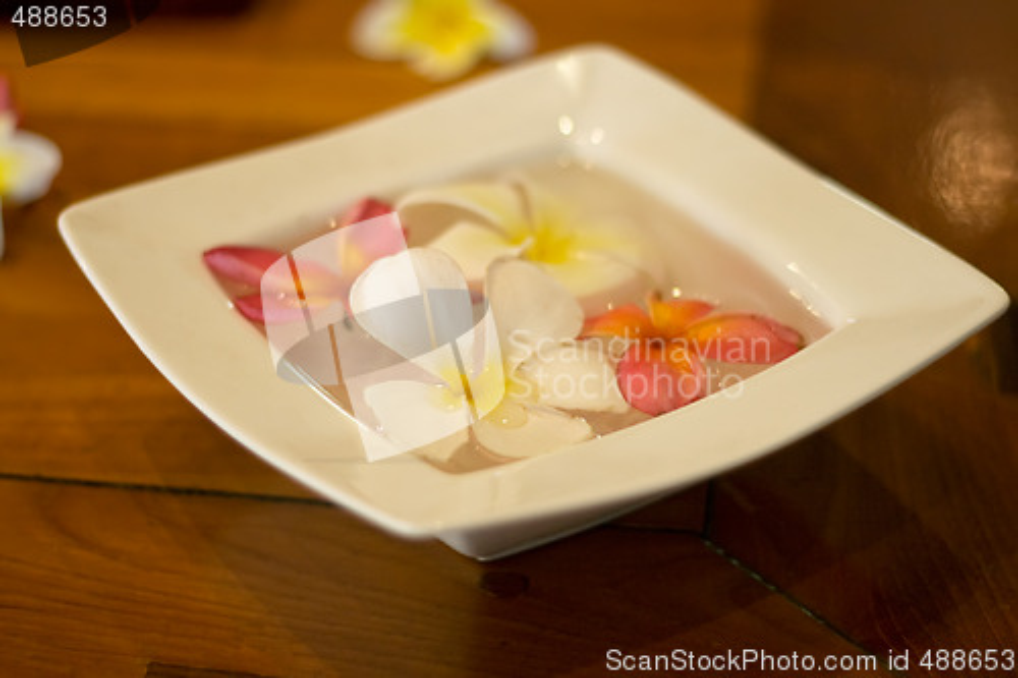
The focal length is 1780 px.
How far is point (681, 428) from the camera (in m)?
0.43
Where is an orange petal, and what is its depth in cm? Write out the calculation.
Pixel: (744, 339)
Edges: (687, 334), (801, 343)
Span in the image = sqrt((801 - 687)^2 + (343 - 334)^2) = 114 px
Real span ≈ 3.1 cm
Depth = focal length * real span / span in the image = 1780 * 3.1 / 114 = 48.4 cm
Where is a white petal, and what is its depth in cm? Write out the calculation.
Pixel: (461, 208)
Edges: (398, 210), (524, 206)
Span in the image = sqrt((524 - 398)^2 + (210 - 206)^2) = 126 px
Real span ≈ 3.8 cm
Depth = focal length * real span / span in the image = 1780 * 3.8 / 126 = 53.7 cm
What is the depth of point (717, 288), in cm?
51.0
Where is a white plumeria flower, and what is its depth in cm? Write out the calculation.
Pixel: (491, 367)
Edges: (355, 316), (617, 389)
Span in the image = sqrt((617 - 355)^2 + (389 - 316)^2) = 272 px
Real span ≈ 7.1 cm
Depth = focal length * real span / span in the image = 1780 * 7.1 / 272 = 46.5 cm
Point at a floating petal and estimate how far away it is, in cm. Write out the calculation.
Pixel: (414, 302)
Edges: (351, 296), (471, 306)
Span in the image = sqrt((471 - 351)^2 + (306 - 296)^2) = 120 px
Real span ≈ 3.2 cm
Depth = focal length * real span / span in the image = 1780 * 3.2 / 120 = 47.5 cm
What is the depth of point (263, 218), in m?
0.52
